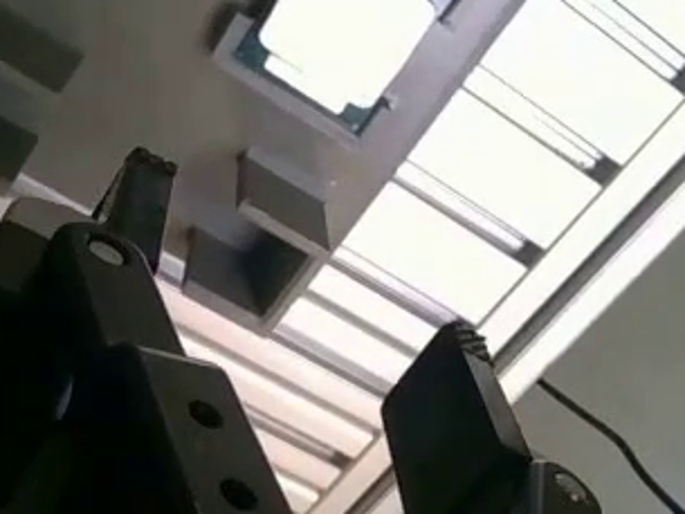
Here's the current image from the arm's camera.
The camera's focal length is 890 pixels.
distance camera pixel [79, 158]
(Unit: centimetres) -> 29.5 cm
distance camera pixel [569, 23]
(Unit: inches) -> 11.7 in
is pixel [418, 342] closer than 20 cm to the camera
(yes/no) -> No
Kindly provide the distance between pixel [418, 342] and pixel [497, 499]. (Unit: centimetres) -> 23.2 cm
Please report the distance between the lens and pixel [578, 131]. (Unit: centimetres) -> 31.5 cm
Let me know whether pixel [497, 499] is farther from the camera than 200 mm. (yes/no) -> No
